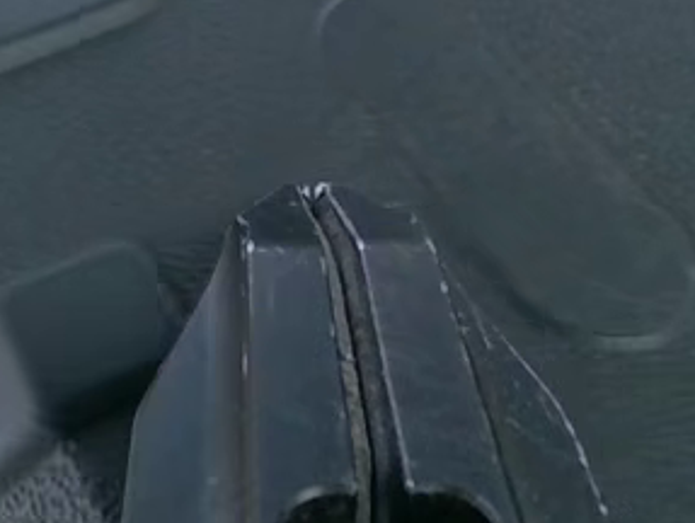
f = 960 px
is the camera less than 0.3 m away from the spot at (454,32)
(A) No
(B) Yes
B
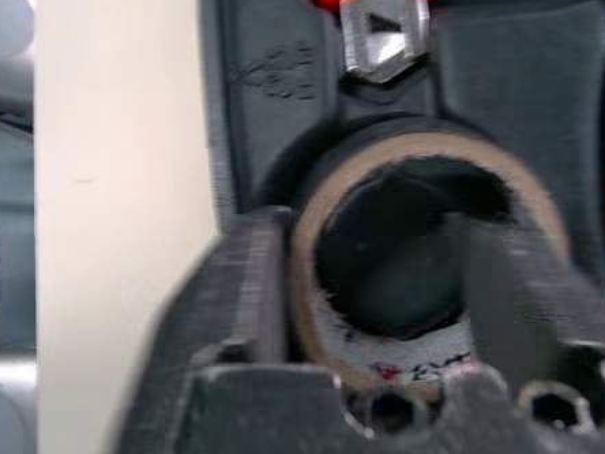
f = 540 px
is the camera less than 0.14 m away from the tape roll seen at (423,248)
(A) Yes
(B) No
A
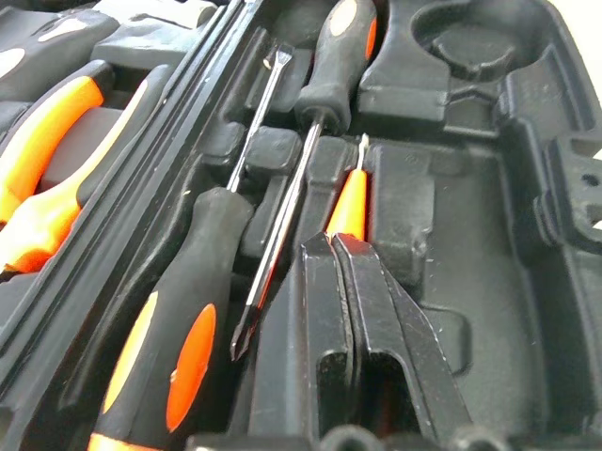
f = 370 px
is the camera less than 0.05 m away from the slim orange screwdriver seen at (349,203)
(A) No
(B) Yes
A
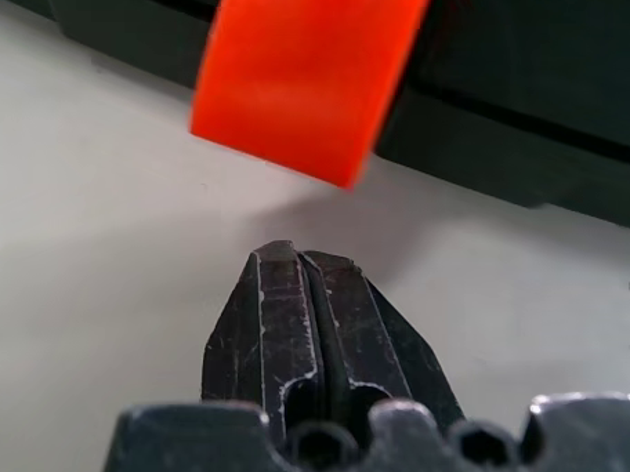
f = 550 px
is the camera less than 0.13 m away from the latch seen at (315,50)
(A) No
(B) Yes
B
